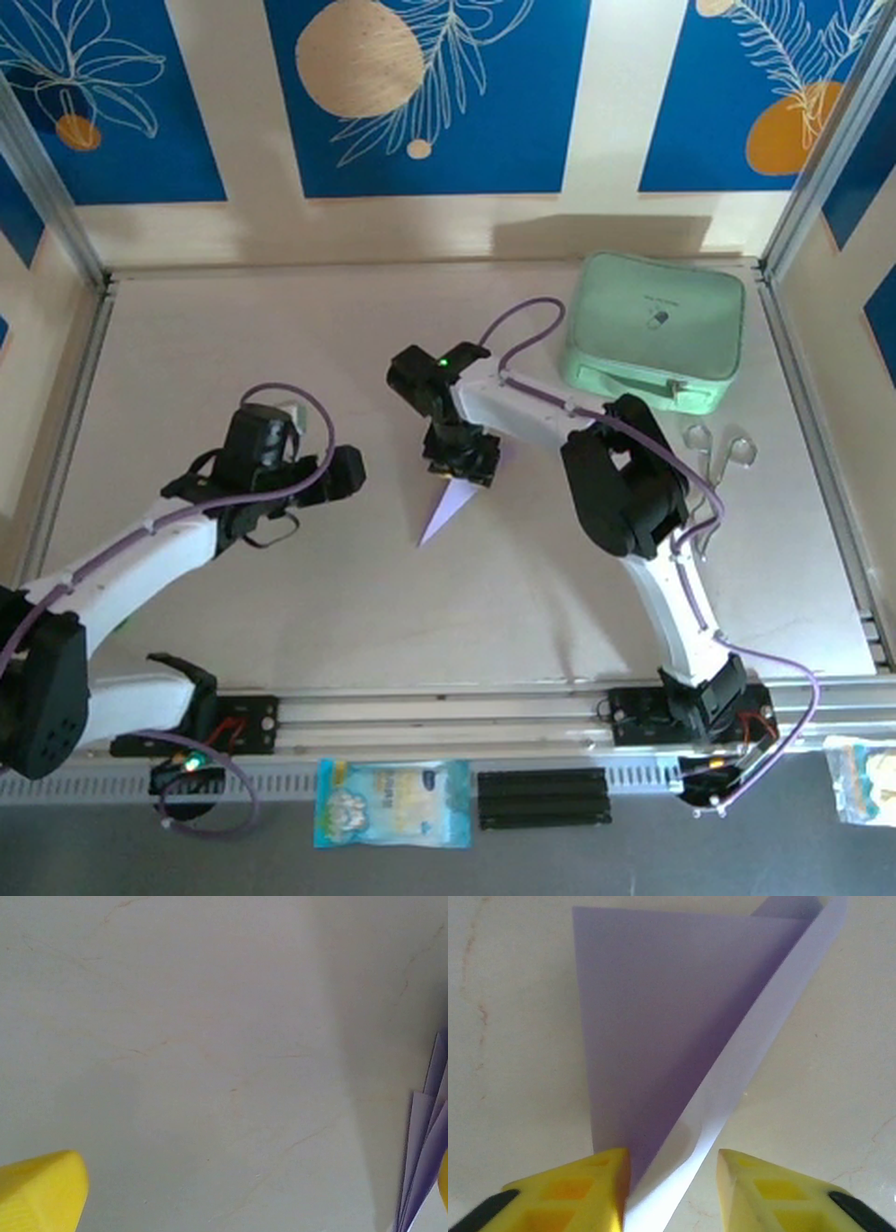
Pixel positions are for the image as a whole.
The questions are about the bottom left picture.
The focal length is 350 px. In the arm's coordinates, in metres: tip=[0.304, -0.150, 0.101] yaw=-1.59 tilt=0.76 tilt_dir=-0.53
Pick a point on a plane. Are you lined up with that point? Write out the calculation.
Plane: pixel (436, 1126)
Where the gripper would land if lowered straight down: (188, 1141)
Offset right in the picture ≈ 0.164 m
Offset up in the picture ≈ 0.000 m
Picture right, in the arm's axes = (cos(yaw), sin(yaw)) = (cos(-1.59), sin(-1.59)) = (-0.019, -1.000)
Picture up, in the arm's axes = (-sin(yaw), cos(yaw)) = (1.000, -0.019)
Move = offset right * picture right + offset up * picture up = 0.164 * (-0.019, -1.000) + 0.000 * (1.000, -0.019) = (-0.003, -0.164) m
New position = tip + move = (0.304, -0.150) + (-0.003, -0.164) = (0.301, -0.314) m
Distance to move = sqrt((-0.003)^2 + (-0.164)^2) = 0.164 m
Lined up (within 0.02 m)? 0.164 >= 0.02, so no
